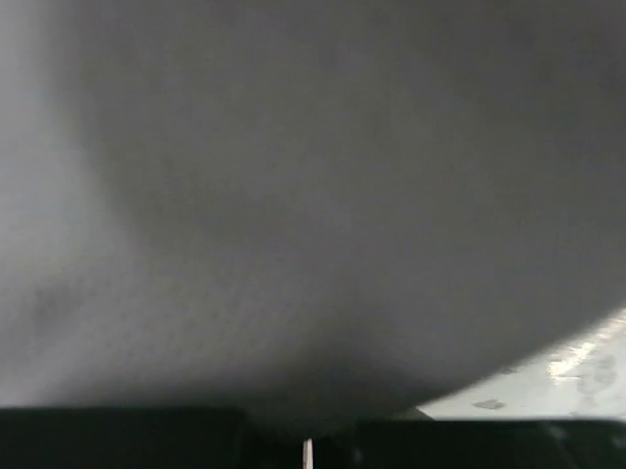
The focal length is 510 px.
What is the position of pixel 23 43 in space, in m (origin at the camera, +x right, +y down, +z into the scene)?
(-0.056, -0.037, 0.100)

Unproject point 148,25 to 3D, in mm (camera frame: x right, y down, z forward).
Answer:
(-31, -39, 97)

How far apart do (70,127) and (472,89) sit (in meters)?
0.09

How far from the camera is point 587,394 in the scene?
173 mm

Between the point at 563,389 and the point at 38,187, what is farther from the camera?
the point at 563,389

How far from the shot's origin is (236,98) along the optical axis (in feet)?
0.35

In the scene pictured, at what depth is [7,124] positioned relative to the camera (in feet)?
0.36

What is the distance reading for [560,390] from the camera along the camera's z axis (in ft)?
0.57

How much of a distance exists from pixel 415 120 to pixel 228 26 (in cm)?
4.1

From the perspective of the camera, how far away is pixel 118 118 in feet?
0.35

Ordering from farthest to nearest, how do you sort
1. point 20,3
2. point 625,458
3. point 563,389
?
point 563,389 → point 20,3 → point 625,458

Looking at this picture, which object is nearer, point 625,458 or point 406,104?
point 625,458

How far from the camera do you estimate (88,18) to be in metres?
0.10

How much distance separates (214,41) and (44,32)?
0.03 m

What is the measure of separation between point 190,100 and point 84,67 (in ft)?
0.07

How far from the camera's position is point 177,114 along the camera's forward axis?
0.352ft

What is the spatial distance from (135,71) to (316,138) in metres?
0.04

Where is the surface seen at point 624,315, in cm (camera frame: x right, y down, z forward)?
(8.8, 2.3, 14.2)

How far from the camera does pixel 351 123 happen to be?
0.11m

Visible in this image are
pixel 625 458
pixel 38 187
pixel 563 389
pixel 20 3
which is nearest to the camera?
pixel 625 458

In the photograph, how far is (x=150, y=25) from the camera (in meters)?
0.10

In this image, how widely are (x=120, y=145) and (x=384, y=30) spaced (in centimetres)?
6.0

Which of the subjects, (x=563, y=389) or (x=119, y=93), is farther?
(x=563, y=389)
